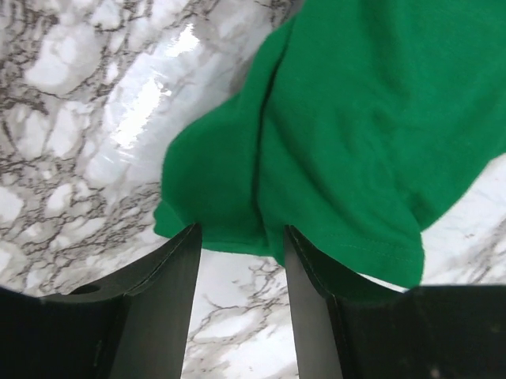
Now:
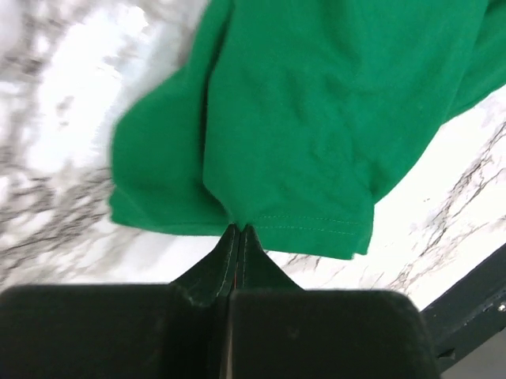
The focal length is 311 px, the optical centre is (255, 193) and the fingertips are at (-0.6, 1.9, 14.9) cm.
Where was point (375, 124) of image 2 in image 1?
[418, 157]
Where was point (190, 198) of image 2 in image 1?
[234, 219]
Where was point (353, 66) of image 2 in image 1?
[401, 102]
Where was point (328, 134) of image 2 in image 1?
[375, 166]
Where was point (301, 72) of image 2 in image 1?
[349, 106]
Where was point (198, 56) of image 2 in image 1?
[252, 86]
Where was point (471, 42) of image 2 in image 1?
out of view
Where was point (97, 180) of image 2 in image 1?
[146, 193]
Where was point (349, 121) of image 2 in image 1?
[393, 154]
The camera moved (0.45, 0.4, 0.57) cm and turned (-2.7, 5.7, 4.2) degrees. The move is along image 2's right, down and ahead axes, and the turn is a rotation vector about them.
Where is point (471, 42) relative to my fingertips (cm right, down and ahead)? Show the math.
Same point in image 1: out of view, so can't triangulate
Depth ≈ 15.0 cm
Right of the camera ≈ 10.6 cm
Down from the camera ≈ -7.4 cm
Offset = (right, down, depth) - fingertips = (10.6, -7.4, 15.0) - (-0.6, 1.9, 14.9) = (11.2, -9.3, 0.1) cm
Between the fingers? no
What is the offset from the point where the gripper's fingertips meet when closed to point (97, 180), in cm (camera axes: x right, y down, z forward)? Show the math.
Same point in image 1: (146, 193)
Lens distortion: small
Corrected for the turn = (146, 193) rotated by (2.7, -5.7, -4.2) degrees = (110, 188)
Parallax in x = 110 - 97 = 13 px
Pixels from centre = 110 - 255 = -145 px
Depth = (focal length · move right - pixels from centre · move ahead) / parallax = (311 · 0.45 - (-145) · 0.57) / 13 = (139.95 - (-82.65)) / 13 = 222.6 / 13 = 17.1 cm
Right of the camera = (x - centre x) · depth / focal length = (97 - 255) · 17.1 / 311 = -8.7 cm
Down from the camera = (y - centre y) · depth / focal length = (180 - 193) · 17.1 / 311 = -0.7 cm
Offset = (right, down, depth) - fingertips = (-8.7, -0.7, 17.1) - (-0.6, 1.9, 14.9) = (-8.1, -2.6, 2.2) cm
Between the fingers? no
